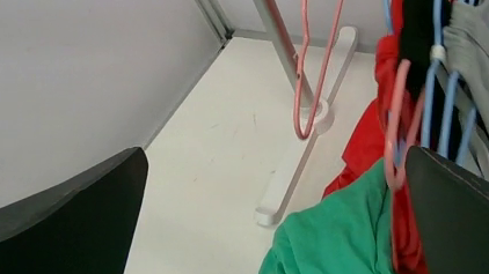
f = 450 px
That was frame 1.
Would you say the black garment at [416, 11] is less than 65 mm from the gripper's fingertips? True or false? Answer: False.
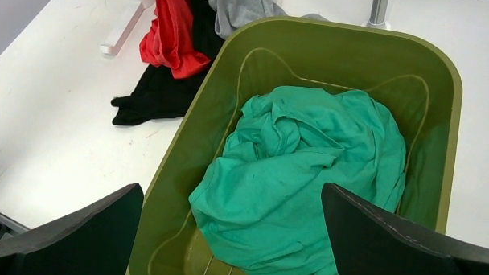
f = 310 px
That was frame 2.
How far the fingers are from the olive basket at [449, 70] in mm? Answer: 317 mm.
